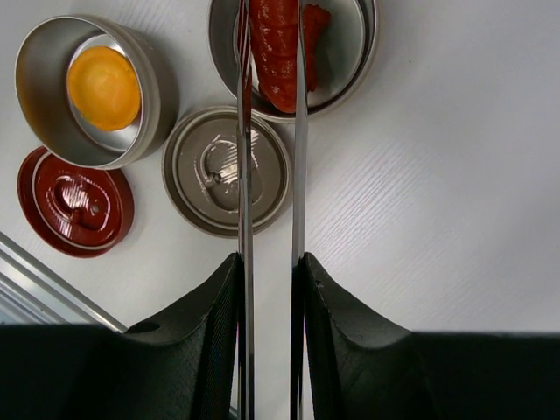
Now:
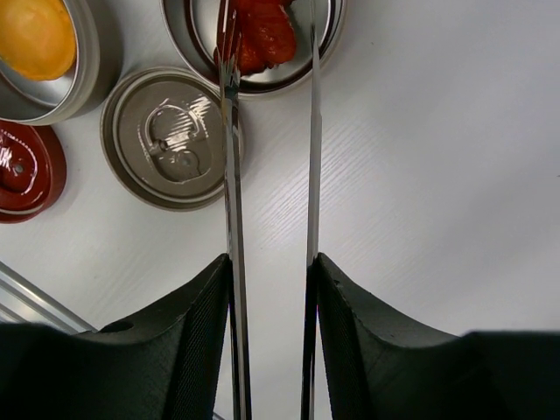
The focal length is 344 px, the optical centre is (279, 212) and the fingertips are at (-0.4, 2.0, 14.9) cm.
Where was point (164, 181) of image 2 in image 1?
[220, 211]
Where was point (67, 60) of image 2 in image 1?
[134, 110]
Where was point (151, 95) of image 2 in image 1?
[205, 133]
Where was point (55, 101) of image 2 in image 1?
[125, 146]
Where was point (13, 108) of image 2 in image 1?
[90, 157]
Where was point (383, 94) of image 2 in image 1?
[426, 107]
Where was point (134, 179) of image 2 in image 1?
[192, 211]
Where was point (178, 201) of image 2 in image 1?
[233, 229]
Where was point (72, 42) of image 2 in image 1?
[137, 94]
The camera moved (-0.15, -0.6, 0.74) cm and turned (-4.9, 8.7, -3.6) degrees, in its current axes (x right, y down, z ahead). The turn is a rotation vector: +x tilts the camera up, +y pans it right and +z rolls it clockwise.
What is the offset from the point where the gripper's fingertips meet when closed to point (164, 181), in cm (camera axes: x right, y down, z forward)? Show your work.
In image 1: (220, 211)
Lens distortion: small
With the camera's turn undone = (220, 211) rotated by (4.9, -8.7, 3.6) degrees = (165, 175)
Disparity in y = 175 - 181 = -6 px, too small to triangulate
Depth by eye ≈ 29.4 cm
Right of the camera = (x - centre x) · depth / focal length = (164 - 279) · 29.4 / 344 = -9.8 cm
Down from the camera = (y - centre y) · depth / focal length = (181 - 212) · 29.4 / 344 = -2.6 cm
Offset = (right, down, depth) - fingertips = (-9.8, -2.6, 29.4) - (-0.4, 2.0, 14.9) = (-9.4, -4.6, 14.5) cm
Between the fingers? no
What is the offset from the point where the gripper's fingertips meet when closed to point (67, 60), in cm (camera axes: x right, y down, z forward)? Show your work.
In image 1: (134, 110)
Lens distortion: small
With the camera's turn undone = (134, 110) rotated by (4.9, -8.7, 3.6) degrees = (70, 55)
Disparity in y = 55 - 60 = -5 px, too small to triangulate
Depth by eye ≈ 24.0 cm
Right of the camera ≈ -15.0 cm
Down from the camera ≈ -10.8 cm
Offset = (right, down, depth) - fingertips = (-15.0, -10.8, 24.0) - (-0.4, 2.0, 14.9) = (-14.6, -12.8, 9.1) cm
Between the fingers? no
